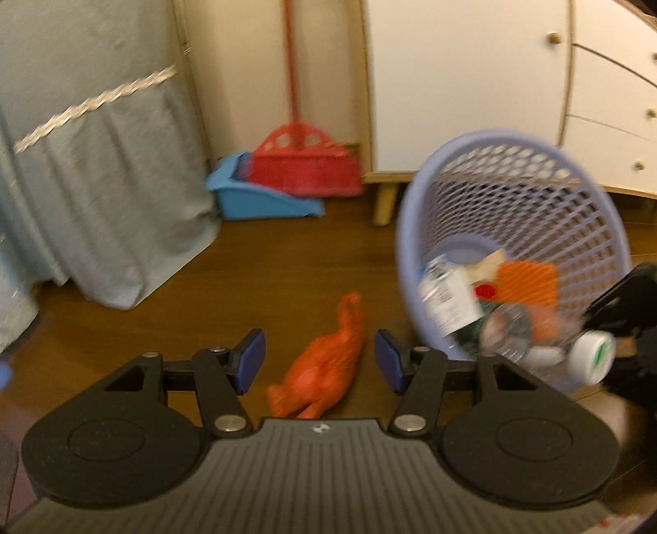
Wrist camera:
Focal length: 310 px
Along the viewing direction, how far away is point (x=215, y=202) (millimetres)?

Maybe 623 millimetres.

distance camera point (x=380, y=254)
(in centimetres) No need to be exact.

51 centimetres, roughly.

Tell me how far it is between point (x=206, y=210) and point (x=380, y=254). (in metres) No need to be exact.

Around 0.35 metres.

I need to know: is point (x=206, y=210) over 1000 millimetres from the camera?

No

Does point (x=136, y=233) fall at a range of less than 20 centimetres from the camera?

No

